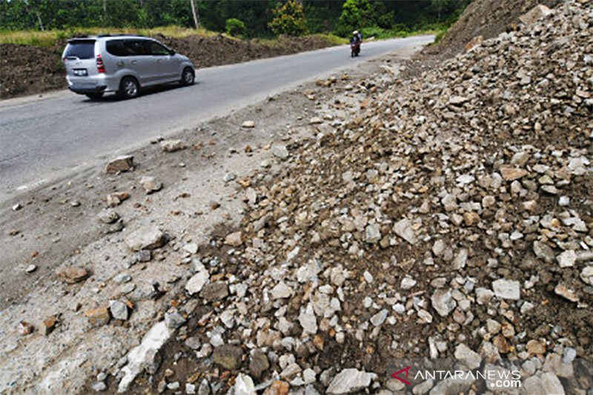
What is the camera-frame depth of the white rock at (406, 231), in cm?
302.1
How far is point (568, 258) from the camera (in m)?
2.380
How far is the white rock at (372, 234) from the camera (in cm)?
309.4
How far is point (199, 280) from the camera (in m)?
3.203
